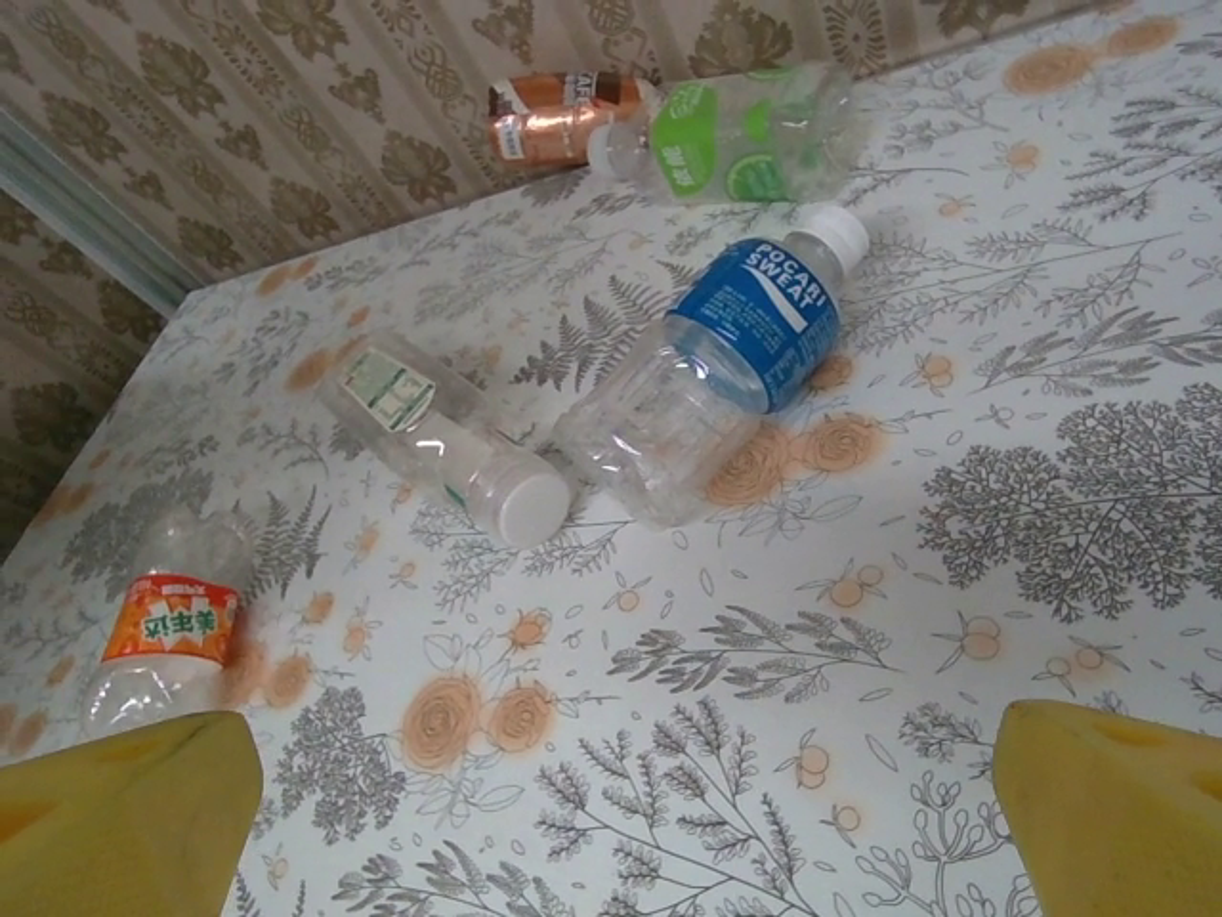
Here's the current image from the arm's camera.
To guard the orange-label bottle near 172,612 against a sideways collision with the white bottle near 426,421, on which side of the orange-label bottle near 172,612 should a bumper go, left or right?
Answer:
Right
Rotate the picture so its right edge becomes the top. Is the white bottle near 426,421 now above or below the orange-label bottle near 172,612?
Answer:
Above
